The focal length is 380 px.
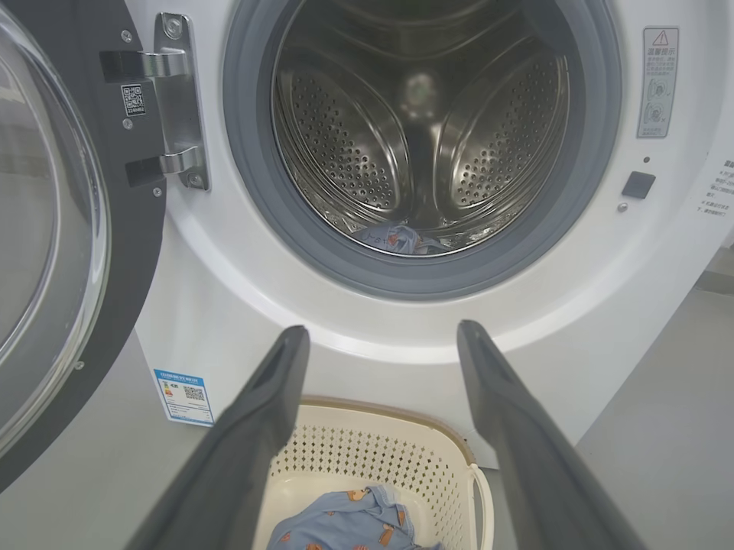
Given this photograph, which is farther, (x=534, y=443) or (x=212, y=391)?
(x=212, y=391)

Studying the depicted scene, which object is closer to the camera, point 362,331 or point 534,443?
point 534,443

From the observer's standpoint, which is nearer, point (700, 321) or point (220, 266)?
point (220, 266)

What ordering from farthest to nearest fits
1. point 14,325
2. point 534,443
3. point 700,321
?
1. point 700,321
2. point 14,325
3. point 534,443

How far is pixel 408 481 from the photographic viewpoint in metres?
0.491

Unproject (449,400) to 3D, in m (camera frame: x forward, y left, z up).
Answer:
(0.446, -0.098, -0.150)

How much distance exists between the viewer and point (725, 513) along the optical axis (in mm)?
508

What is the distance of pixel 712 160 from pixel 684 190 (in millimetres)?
29

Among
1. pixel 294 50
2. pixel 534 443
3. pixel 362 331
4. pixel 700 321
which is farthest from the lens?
pixel 700 321

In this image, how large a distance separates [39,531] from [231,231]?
42.4 centimetres

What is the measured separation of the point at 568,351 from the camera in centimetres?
38.5

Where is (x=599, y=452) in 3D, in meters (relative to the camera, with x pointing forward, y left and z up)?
(0.579, -0.375, -0.288)

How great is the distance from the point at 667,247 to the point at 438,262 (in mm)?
206

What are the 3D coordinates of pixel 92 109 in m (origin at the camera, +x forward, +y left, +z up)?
(0.228, 0.166, 0.100)

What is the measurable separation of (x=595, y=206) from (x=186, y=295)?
1.314ft

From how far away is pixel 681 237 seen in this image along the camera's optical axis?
300 millimetres

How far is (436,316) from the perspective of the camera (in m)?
0.399

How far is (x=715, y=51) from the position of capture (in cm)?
22.9

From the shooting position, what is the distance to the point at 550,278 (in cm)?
35.7

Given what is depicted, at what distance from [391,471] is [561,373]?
251 mm

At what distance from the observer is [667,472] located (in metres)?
0.560

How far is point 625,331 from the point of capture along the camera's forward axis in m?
0.364

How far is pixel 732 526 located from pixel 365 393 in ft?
1.908
